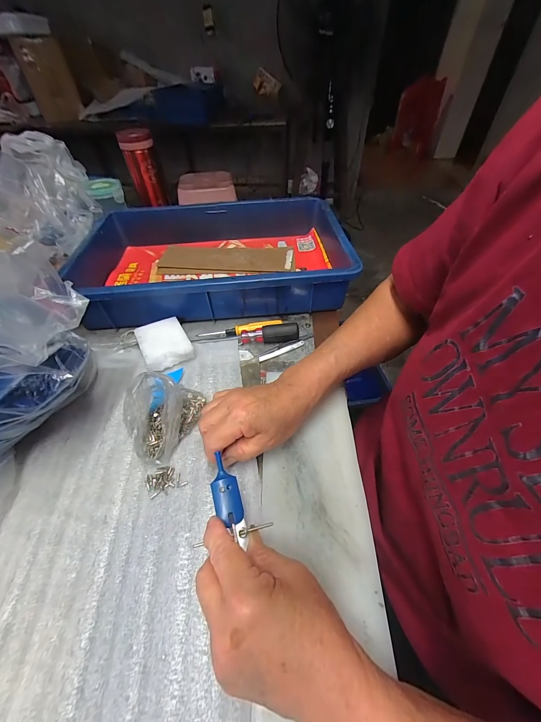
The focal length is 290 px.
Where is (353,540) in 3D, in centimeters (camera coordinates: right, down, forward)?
(6.7, 14.6, 23.3)

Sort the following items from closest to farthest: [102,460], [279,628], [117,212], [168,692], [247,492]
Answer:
[279,628]
[168,692]
[247,492]
[102,460]
[117,212]

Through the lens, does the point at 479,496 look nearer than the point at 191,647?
Yes

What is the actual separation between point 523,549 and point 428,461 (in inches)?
2.61

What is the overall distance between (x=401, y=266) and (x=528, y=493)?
0.217m

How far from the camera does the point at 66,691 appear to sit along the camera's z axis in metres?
0.187

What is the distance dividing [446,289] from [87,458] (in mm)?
364

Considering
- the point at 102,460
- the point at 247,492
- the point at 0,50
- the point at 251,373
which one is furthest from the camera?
the point at 0,50

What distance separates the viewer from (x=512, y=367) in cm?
15.7

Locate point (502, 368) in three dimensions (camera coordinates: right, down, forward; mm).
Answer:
(131, 4, 162)

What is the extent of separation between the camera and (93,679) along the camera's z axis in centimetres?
19.0

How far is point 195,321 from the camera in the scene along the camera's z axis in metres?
0.437

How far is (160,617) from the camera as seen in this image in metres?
0.209

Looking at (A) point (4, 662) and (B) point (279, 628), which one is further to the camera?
(A) point (4, 662)

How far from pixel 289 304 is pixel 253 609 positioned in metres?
0.352

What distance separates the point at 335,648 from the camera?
0.150 m

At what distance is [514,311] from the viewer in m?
0.156

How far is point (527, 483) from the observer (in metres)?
0.142

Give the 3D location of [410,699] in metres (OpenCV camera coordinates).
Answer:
(0.074, 0.178, 0.151)

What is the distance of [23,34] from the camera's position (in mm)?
1369

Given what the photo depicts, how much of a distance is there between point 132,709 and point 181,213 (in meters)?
0.656

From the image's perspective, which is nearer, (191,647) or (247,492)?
(191,647)

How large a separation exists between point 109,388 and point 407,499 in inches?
13.69
